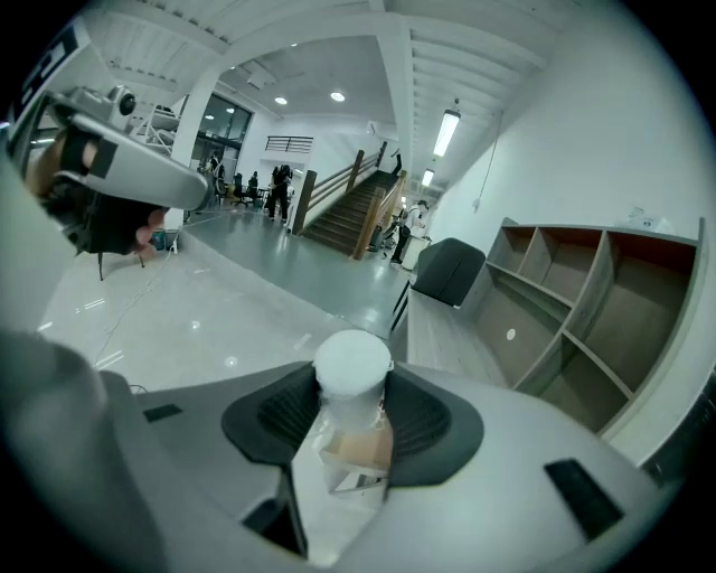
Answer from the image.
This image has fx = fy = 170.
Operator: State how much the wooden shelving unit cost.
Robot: Can't tell from the photo
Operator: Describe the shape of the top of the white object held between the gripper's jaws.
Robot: Round
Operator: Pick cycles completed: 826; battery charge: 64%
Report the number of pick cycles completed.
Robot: The number of pick cycles completed is 826.
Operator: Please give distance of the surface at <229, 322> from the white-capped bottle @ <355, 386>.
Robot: 1.47 m
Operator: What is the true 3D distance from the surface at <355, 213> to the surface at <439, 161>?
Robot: 2.27 m
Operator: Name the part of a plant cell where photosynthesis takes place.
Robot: The chloroplast
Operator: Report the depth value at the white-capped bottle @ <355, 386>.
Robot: 0.07 m
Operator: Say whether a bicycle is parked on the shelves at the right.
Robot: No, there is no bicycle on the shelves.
